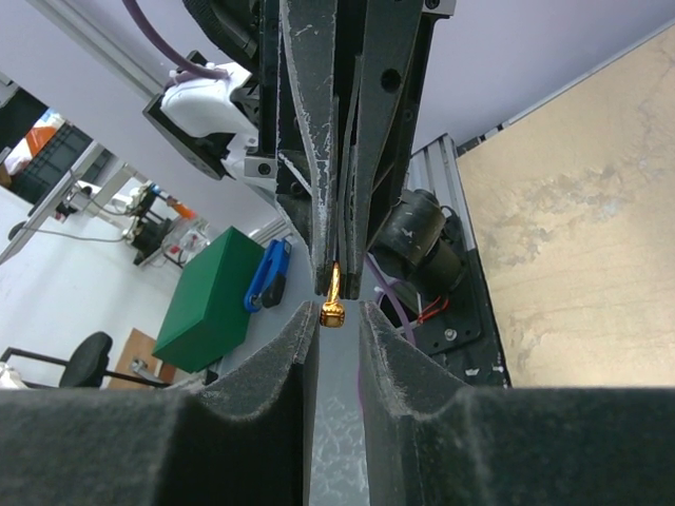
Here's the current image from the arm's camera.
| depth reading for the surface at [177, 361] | 83.1cm. |
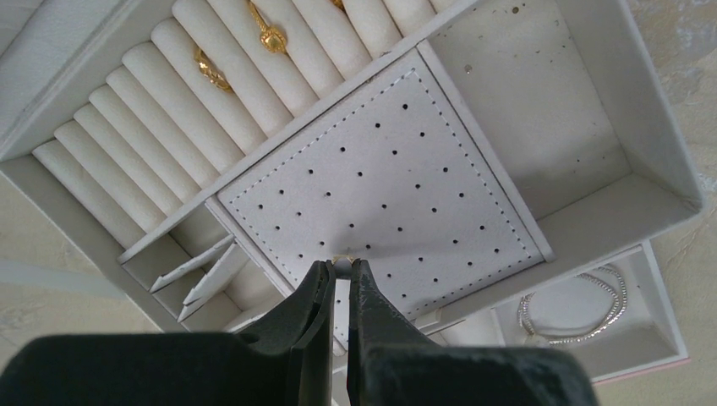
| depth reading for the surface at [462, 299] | 15.7cm. |
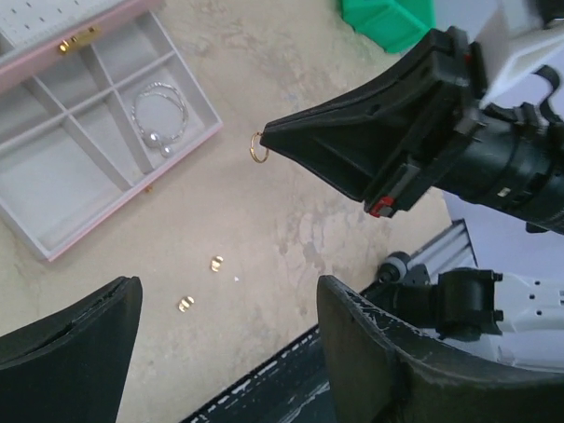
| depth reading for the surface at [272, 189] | 49.2cm. |
